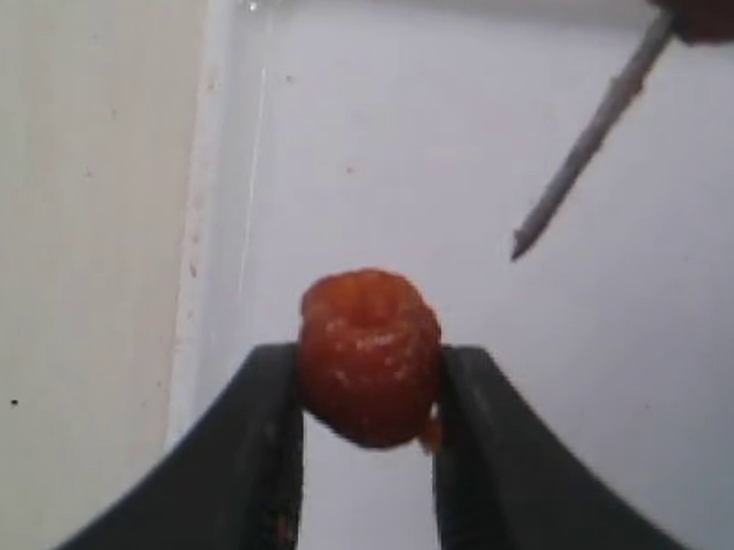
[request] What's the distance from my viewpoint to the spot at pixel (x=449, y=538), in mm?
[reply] 113 mm
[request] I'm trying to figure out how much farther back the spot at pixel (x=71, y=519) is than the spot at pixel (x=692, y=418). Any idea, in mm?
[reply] 40 mm
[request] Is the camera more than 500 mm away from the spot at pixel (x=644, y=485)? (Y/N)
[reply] N
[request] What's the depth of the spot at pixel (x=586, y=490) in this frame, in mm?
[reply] 84 mm
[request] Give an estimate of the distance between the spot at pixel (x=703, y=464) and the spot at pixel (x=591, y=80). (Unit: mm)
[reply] 103 mm
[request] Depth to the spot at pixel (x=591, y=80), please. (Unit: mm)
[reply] 211 mm
